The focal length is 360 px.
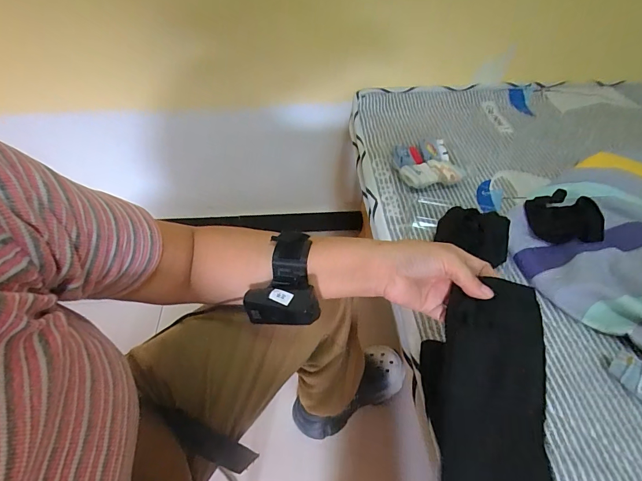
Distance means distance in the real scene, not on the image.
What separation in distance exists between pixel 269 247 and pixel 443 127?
0.582m

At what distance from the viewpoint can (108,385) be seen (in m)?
0.258

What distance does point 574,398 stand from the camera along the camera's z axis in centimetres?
40.3

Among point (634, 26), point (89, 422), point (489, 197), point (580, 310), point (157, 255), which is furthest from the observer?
point (634, 26)

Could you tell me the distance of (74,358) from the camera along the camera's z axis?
0.778ft

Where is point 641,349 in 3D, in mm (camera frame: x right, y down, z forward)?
(372, 126, 422)

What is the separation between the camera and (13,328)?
201 millimetres

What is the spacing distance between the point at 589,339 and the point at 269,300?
1.317 feet

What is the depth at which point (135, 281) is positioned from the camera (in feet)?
1.044

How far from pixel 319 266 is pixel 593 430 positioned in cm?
33.5

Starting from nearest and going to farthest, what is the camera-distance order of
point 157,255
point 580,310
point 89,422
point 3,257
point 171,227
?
1. point 3,257
2. point 89,422
3. point 157,255
4. point 171,227
5. point 580,310

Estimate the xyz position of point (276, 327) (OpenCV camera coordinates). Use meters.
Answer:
(-0.053, 0.104, 0.434)

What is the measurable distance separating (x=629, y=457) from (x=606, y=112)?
80.7 centimetres

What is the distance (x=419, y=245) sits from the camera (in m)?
0.336

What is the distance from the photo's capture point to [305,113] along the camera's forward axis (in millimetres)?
907

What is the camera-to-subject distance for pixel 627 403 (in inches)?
15.61

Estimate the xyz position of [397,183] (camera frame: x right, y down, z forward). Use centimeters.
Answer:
(13.5, -10.1, 64.6)

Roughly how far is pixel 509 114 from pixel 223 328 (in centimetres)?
76.6

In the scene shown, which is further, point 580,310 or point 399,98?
point 399,98

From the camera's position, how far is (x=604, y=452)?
36.7 centimetres

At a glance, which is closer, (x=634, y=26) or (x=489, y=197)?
(x=489, y=197)

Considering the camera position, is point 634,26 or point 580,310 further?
point 634,26

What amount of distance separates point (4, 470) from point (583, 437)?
47.8 centimetres
